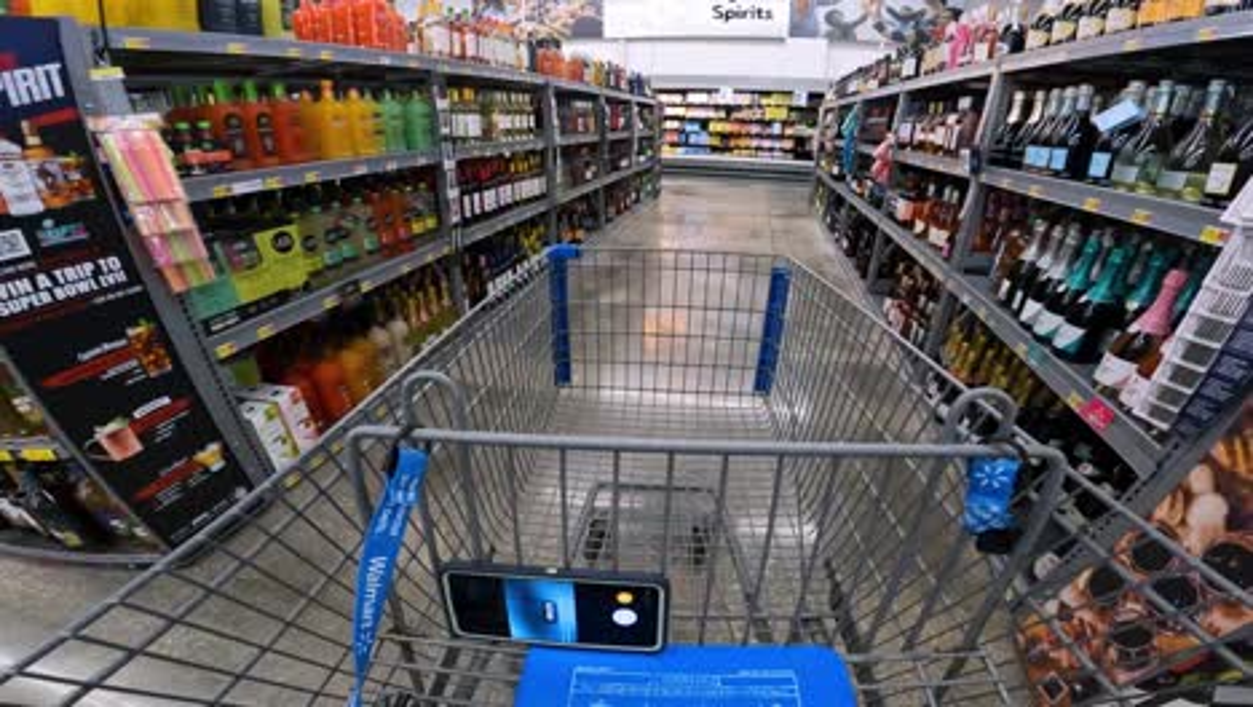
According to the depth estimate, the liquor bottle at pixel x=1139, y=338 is 5 feet from the camera.
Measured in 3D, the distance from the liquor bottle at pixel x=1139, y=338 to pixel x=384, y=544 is 6 feet.
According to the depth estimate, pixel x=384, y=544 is 3 feet from the camera.
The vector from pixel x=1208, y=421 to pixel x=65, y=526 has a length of 9 feet.
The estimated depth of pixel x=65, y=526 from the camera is 6 feet.
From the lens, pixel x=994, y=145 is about 8 feet away.
